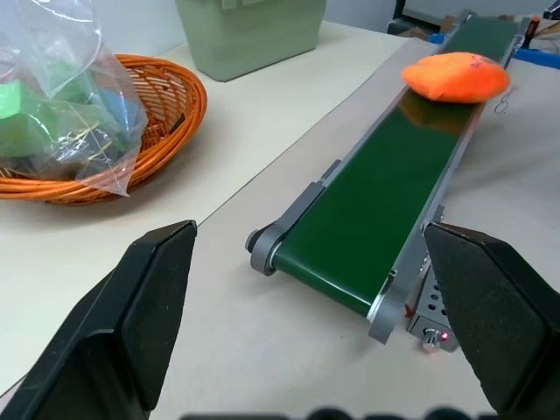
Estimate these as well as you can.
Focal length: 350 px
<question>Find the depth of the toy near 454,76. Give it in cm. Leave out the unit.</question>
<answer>37.3</answer>
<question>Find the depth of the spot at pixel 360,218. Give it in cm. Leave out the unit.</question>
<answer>27.7</answer>
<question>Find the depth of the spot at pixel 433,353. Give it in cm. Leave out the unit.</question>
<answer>26.5</answer>
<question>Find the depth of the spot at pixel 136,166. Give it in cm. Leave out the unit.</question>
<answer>33.3</answer>
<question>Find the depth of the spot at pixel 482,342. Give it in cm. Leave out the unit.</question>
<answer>7.6</answer>
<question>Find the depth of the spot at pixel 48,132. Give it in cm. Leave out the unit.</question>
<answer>30.5</answer>
